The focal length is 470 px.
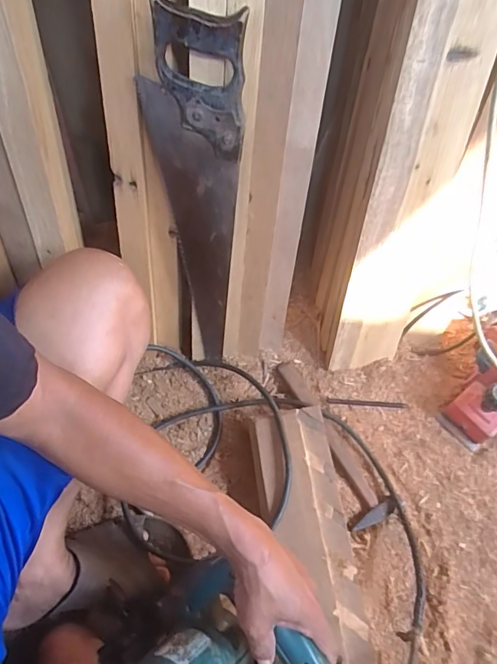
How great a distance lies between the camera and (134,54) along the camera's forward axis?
481mm

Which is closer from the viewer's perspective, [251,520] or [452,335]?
[251,520]

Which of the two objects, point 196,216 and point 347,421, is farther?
point 347,421

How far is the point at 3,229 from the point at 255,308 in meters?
0.36

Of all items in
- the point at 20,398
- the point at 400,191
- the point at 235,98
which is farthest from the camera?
the point at 400,191

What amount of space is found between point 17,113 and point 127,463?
35.7 centimetres

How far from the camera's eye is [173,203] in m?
0.60

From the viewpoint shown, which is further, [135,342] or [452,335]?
[452,335]

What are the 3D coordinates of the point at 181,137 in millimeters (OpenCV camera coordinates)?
(-75, -211, 534)

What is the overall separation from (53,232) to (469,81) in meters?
0.52

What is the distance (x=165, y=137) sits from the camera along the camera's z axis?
535mm

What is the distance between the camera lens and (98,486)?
41.4 cm

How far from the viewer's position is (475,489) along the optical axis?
2.378 feet

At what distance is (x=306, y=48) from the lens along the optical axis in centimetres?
51.1

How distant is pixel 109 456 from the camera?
0.40 metres

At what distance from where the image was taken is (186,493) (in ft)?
1.37

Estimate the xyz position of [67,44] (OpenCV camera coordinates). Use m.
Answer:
(-0.259, -0.406, 0.694)

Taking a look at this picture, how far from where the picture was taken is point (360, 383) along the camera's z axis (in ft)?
2.63

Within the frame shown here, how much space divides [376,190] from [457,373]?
383 mm

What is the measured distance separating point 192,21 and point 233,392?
50.0cm

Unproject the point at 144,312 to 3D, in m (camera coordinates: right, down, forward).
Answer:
(-0.116, -0.020, 0.522)

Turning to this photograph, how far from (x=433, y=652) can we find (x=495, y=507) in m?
0.23

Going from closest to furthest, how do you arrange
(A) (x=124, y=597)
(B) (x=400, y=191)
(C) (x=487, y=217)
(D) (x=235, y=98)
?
(D) (x=235, y=98) < (A) (x=124, y=597) < (B) (x=400, y=191) < (C) (x=487, y=217)
